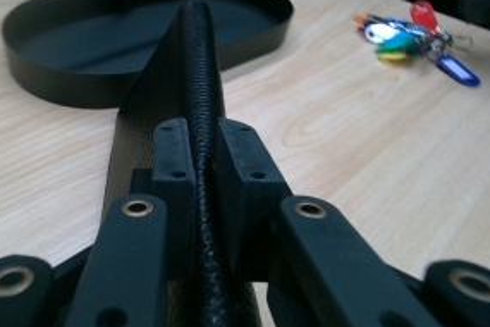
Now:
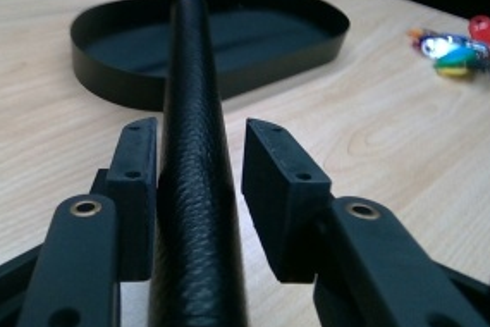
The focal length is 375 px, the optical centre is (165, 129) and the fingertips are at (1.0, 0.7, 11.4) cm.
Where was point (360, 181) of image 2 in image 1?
[291, 172]
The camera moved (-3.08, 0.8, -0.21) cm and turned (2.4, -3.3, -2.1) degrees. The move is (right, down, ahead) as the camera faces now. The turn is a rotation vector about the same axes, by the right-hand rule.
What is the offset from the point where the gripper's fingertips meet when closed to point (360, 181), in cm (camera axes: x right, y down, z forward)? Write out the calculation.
Match in image 1: (291, 172)
Lens distortion: small
Corrected for the turn = (291, 172) rotated by (-2.4, 3.3, 2.1) degrees = (314, 194)
Parallax in x = 314 - 360 = -46 px
Pixels from centre = 314 - 165 = 149 px
Depth = (focal length × move right - pixels from centre × move ahead) / parallax = (375 × (-3.08) - 149 × (-0.21)) / (-46) = (-1155 - (-31.29)) / (-46) = -1123.71 / (-46) = 24.4 cm
Right of the camera = (x - centre x) × depth / focal length = (360 - 165) × 24.4 / 375 = 12.7 cm
Down from the camera = (y - centre y) × depth / focal length = (181 - 129) × 24.4 / 375 = 3.4 cm
Offset = (right, down, depth) - fingertips = (12.7, 3.4, 24.4) - (1.0, 0.7, 11.4) = (11.7, 2.7, 13.0) cm
Would closing now pinch that exact spot? no
